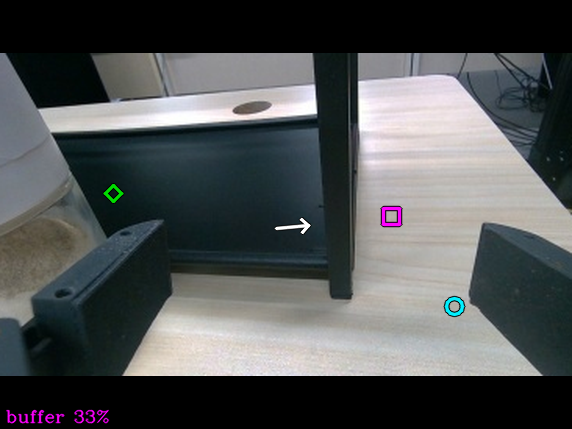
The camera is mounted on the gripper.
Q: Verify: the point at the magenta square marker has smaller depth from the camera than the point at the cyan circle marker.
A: No.
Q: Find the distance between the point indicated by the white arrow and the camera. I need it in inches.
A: Around 5.2 in.
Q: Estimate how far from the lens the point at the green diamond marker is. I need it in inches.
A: Its depth is about 6.9 in.
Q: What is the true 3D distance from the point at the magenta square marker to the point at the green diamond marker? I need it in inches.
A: It comes to 5.4 in.
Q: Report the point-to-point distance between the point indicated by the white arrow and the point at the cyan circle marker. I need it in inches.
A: 2.2 in or so.
